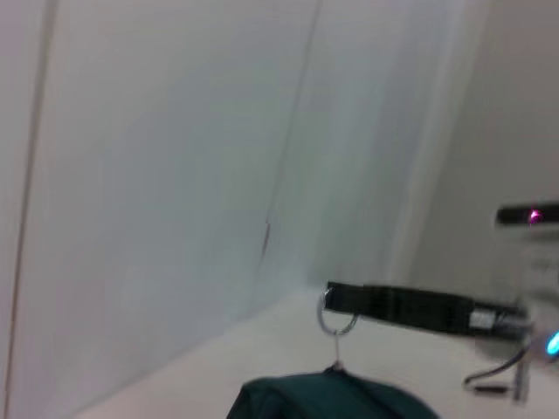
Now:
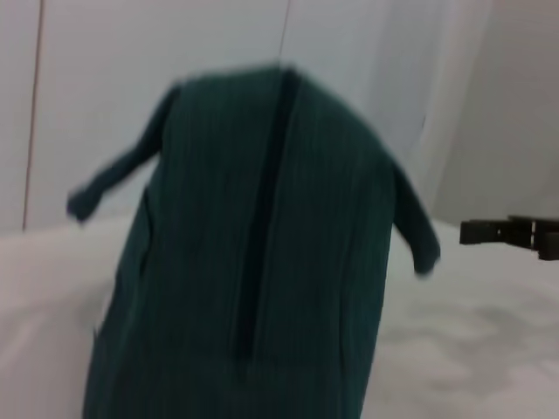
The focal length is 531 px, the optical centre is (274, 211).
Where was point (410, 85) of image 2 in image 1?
[395, 170]
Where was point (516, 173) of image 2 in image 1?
[496, 241]
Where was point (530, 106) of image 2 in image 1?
[509, 175]
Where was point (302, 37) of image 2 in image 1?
[294, 165]
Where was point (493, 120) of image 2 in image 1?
[472, 188]
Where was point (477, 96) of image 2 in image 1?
[455, 162]
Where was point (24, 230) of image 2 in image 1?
out of view
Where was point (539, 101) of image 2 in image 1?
[518, 171]
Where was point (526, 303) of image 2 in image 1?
out of view
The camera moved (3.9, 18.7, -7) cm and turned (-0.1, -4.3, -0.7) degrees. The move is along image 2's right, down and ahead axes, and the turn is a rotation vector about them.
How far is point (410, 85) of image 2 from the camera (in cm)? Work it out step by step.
In image 1: (395, 170)
Lens distortion: small
With the camera's turn undone = (395, 170) rotated by (0.1, 4.3, 0.7) degrees = (438, 170)
Shift in y = 170 - 85 = 85 px
Pixels from centre = 170 - 211 = -41 px
Depth = (focal length * move down - pixels from centre * move ahead) / shift = (531 * 18.7 - (-41) * (-7)) / 85 = (9929.7 - 287) / 85 = 9642.7 / 85 = 113.4 cm
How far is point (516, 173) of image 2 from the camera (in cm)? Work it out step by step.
In image 1: (496, 241)
Lens distortion: small
With the camera's turn undone = (496, 241) rotated by (0.1, 4.3, 0.7) degrees = (544, 244)
Shift in y = 244 - 173 = 71 px
Pixels from centre = 244 - 211 = 33 px
Depth = (focal length * move down - pixels from centre * move ahead) / shift = (531 * 18.7 - 33 * (-7)) / 71 = (9929.7 - (-231)) / 71 = 10160.7 / 71 = 143.1 cm
